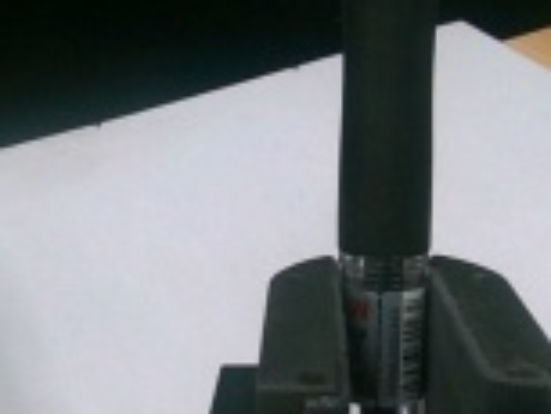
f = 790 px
| farther of the surface at (178, 163) and the black pen at pixel (387, 95) | The surface at (178, 163) |
| the surface at (487, 95) vs the surface at (387, 343) farther | The surface at (487, 95) |
| the surface at (462, 63) depth from viewpoint | 47.7 centimeters |
| d_depth(the surface at (63, 70), the surface at (73, 261)) | 30.5 centimeters |
| Distance (the surface at (63, 70), the black pen at pixel (387, 95)) | 59.9 centimeters |
| range to the surface at (455, 196) | 36.3 centimeters |
